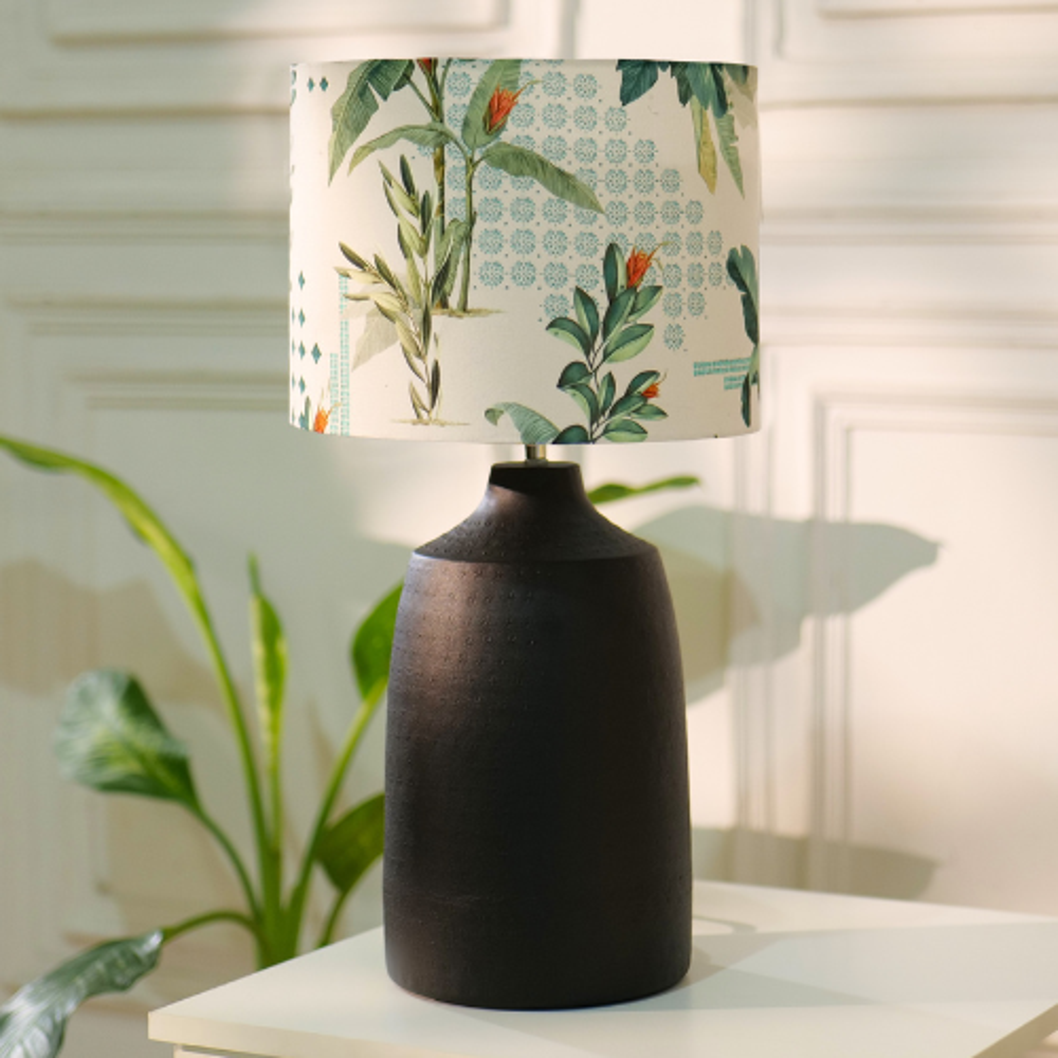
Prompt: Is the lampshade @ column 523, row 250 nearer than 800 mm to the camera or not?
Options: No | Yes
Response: No

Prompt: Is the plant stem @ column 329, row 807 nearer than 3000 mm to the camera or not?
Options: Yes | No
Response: Yes

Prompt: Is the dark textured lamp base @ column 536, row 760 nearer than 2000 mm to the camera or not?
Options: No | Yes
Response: Yes

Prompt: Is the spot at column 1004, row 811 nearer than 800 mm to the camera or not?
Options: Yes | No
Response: No

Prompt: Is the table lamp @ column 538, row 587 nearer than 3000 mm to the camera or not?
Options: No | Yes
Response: Yes

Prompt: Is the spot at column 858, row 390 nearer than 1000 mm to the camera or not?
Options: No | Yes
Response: No

